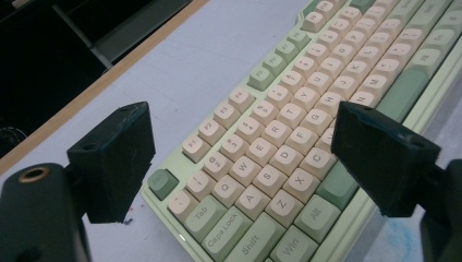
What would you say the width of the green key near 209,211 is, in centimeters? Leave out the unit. 1.6
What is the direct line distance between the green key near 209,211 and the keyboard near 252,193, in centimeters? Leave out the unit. 3.1
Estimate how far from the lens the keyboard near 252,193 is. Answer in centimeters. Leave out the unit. 15.5
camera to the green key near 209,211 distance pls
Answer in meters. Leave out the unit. 0.157
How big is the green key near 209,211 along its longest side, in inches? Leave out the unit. 1.0
